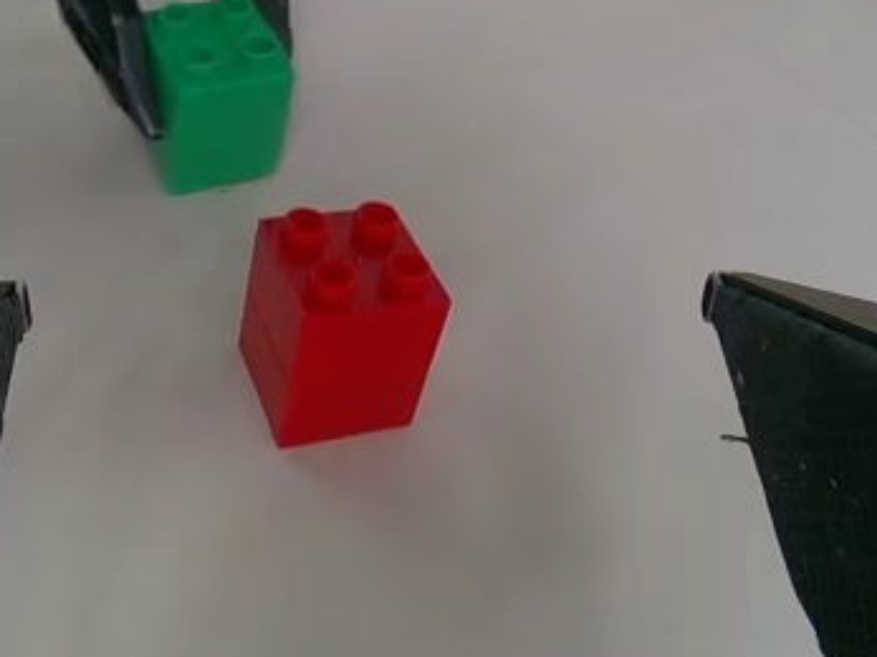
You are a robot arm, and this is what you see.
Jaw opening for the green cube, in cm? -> 3.4 cm
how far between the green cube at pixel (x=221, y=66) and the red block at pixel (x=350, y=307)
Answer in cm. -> 9.3 cm
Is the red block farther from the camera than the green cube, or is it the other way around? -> the green cube
